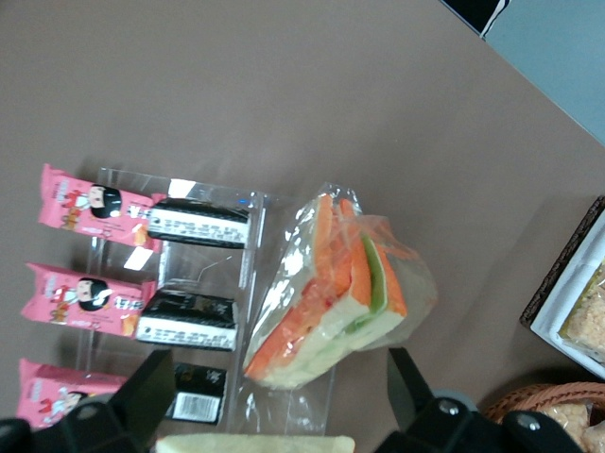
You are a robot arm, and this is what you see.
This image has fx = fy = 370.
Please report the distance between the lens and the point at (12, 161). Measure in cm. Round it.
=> approximately 38cm
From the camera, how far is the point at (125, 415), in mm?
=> approximately 104mm
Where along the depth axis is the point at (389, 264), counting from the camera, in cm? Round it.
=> approximately 21cm
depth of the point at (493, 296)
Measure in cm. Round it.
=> approximately 47cm
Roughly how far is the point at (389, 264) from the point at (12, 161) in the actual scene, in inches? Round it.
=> approximately 16in
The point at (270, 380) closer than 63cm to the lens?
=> yes
